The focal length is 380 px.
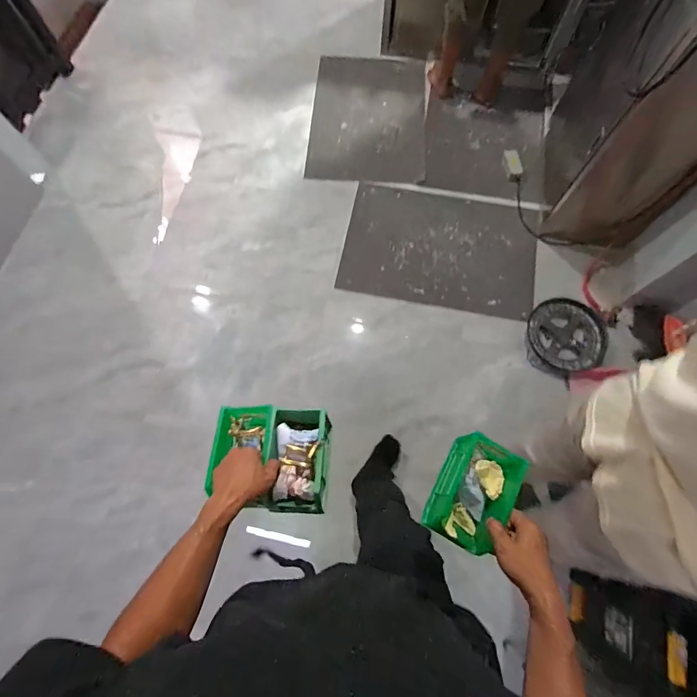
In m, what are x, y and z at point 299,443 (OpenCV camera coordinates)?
(-0.085, 0.164, 0.651)

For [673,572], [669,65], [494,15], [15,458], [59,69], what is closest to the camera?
[673,572]

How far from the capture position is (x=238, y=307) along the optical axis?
5.377 ft

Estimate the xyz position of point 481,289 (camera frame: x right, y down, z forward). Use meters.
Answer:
(0.587, -0.263, 1.671)

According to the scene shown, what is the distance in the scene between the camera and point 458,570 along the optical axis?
3.576 feet

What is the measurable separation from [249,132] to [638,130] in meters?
1.69

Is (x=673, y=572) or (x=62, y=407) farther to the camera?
(x=62, y=407)

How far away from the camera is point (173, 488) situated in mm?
1386

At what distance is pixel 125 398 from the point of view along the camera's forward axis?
4.871 ft

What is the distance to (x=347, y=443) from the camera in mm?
1369

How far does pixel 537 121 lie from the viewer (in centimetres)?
186.0

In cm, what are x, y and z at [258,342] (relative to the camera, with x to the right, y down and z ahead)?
(-37.7, -2.5, 158.5)

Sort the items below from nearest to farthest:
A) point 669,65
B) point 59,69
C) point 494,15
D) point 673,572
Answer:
point 673,572 → point 669,65 → point 494,15 → point 59,69

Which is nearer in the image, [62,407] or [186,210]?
[62,407]

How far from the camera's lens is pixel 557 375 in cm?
152.9

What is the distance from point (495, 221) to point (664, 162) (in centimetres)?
60.1

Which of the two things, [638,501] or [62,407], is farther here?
[62,407]

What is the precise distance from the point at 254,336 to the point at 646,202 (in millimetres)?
1654

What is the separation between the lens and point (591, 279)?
172.6cm

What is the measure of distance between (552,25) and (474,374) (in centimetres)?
167.9

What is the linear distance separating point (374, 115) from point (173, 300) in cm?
134.2

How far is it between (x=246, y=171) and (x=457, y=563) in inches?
71.70

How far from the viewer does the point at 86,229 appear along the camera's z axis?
171.2 centimetres
